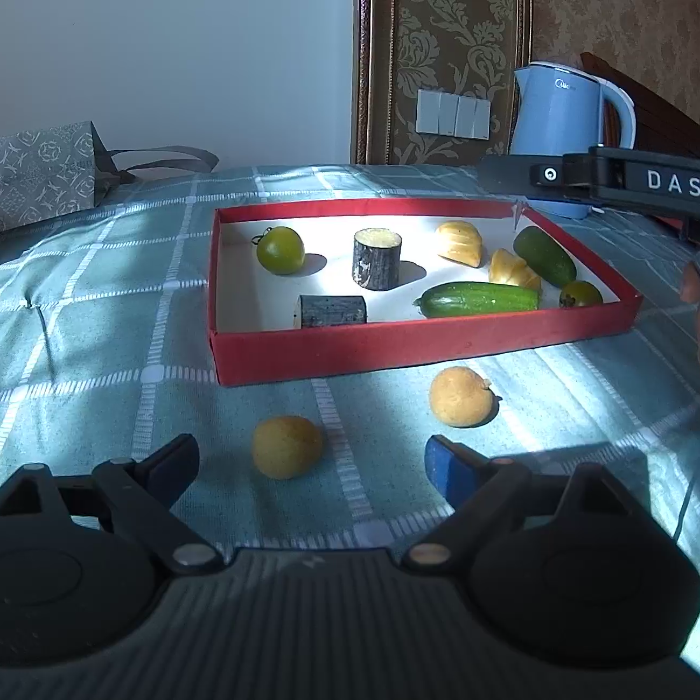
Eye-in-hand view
[request] Under the rule 'ignore the green tomato at 280,249 unless it is the nearer of it and the blue kettle at 561,124 to the lens', is the green tomato at 280,249 ignored?
[reply] no
[request] Which side of the blue kettle at 561,124 is the green tomato at 280,249 on, right or left?
[reply] left
[request] First claim: the green tomato at 280,249 is not nearer the camera than the blue kettle at 561,124. Second claim: the blue kettle at 561,124 is not nearer the camera than the green tomato at 280,249. Which is accurate, the second claim or the first claim?
[reply] the second claim
[request] In an unaltered print of this photo, which half, left or right, should you tell a friend to check for the patterned paper bag at 19,173?
[reply] left
[request] Suppose a fan blew on the patterned paper bag at 19,173 from the side that faces away from the centre of the picture. Which way would it get pushed, left or right?
[reply] right
